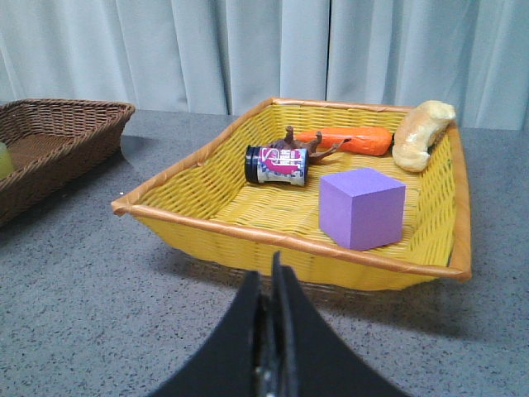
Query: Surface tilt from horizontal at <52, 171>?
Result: 61°
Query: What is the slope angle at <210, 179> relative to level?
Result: 52°
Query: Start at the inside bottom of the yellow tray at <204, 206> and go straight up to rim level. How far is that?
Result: 7 centimeters
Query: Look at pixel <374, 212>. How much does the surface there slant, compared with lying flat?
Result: 87°
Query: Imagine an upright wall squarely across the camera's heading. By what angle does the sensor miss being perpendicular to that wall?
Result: 60°
